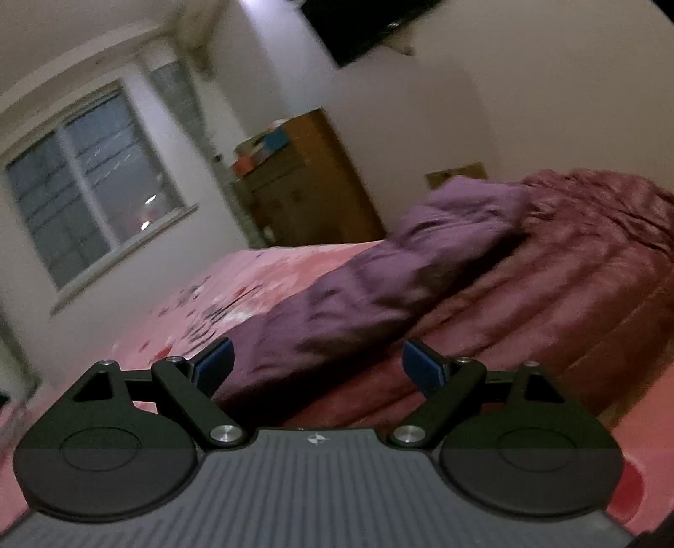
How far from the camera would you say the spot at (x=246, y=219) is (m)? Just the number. 2.29
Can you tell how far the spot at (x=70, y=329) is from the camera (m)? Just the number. 1.63
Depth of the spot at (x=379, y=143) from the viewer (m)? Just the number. 1.41
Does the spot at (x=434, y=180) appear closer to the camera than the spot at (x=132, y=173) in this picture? Yes
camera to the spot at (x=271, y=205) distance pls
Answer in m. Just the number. 1.99
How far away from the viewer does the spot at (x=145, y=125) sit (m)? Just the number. 1.86
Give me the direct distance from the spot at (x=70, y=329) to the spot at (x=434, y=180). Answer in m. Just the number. 2.49
